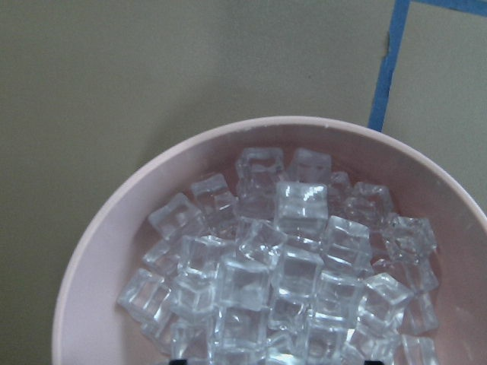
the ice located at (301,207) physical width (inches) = 1
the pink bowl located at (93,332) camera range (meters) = 0.17
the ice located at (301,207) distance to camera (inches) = 7
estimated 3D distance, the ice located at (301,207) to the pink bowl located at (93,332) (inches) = 5
